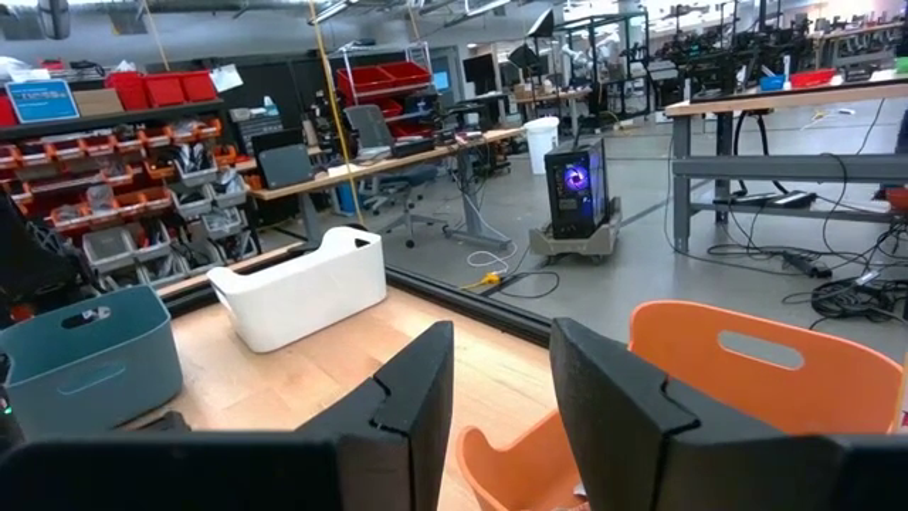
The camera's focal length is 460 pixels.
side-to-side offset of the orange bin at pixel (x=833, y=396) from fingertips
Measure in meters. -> 0.197 m right.
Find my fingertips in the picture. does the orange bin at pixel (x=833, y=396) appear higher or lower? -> Lower.
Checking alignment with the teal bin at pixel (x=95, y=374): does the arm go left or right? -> Left.
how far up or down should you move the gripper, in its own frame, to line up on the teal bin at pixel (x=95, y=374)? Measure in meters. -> 0.179 m down.
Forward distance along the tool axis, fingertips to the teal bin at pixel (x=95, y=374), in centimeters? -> 24.3 cm.
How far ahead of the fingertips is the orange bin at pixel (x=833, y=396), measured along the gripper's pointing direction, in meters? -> 0.113 m.
